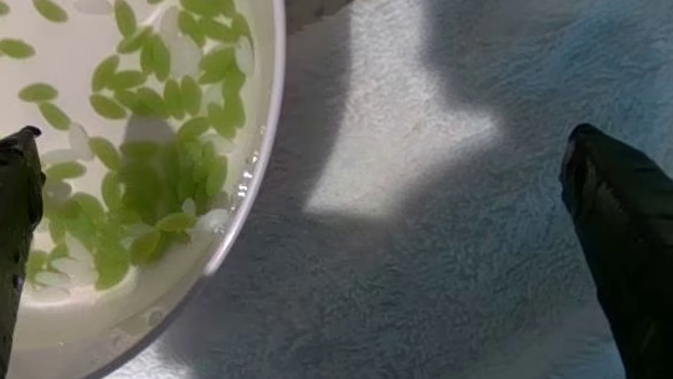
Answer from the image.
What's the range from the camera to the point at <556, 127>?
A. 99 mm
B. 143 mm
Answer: B
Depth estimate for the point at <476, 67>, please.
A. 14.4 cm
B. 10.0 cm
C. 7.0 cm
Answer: A
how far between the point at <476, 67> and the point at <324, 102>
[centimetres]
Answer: 2.8 cm
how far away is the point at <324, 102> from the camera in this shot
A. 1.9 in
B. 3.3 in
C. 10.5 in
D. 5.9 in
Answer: D
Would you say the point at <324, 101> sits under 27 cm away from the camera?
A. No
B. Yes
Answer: B
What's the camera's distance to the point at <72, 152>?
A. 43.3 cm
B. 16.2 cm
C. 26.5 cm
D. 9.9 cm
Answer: B
